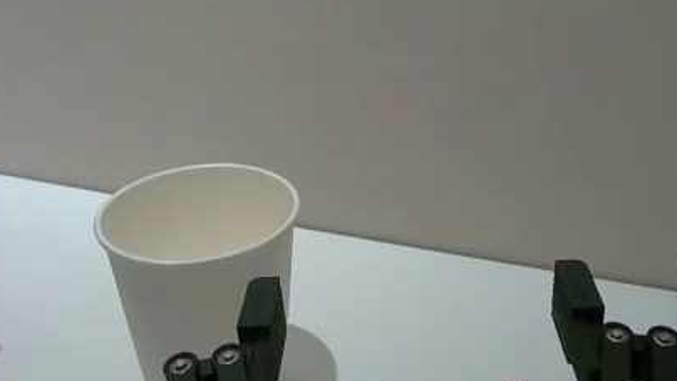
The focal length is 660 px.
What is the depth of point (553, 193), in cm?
42.5
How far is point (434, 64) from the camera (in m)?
0.418
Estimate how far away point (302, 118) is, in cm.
46.0
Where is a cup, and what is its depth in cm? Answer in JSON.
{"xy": [185, 237], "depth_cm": 33.2}
